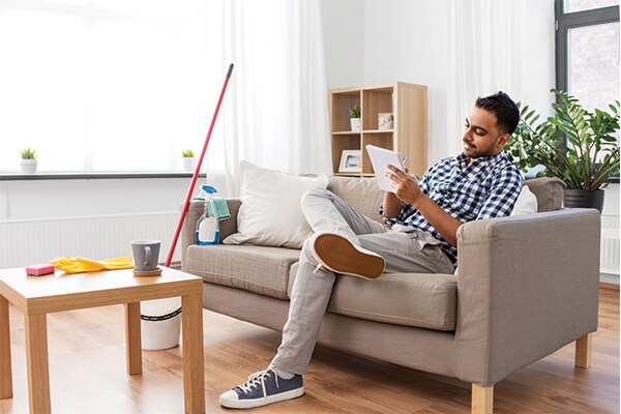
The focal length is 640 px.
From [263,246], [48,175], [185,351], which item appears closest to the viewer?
[185,351]

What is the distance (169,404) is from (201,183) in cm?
251

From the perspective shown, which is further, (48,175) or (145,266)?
(48,175)

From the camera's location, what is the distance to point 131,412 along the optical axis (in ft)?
6.18

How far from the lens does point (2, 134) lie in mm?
3605

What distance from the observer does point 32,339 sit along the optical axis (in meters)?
1.60

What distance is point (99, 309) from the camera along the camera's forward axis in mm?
3273

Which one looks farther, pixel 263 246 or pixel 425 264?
pixel 263 246

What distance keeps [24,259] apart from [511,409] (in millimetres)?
2726

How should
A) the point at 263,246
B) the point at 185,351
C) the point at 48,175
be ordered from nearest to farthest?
the point at 185,351 → the point at 263,246 → the point at 48,175

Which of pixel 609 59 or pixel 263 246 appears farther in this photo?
pixel 609 59

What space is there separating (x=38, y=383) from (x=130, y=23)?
2.94 meters

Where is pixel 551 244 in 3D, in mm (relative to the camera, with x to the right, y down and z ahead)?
(737, 116, 1947)

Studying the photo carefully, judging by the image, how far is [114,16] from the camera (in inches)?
156

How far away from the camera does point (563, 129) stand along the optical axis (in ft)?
11.3

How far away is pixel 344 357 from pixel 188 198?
39.6 inches

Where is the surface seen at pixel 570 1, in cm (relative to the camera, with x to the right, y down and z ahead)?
(168, -133, 410)

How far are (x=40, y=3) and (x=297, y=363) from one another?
284 cm

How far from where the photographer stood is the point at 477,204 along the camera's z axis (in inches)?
84.4

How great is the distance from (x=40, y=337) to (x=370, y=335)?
0.96 metres

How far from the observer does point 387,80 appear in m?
4.91

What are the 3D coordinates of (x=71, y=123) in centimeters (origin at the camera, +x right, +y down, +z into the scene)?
(-144, -50, 384)

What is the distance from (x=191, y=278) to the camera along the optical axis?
1.85m
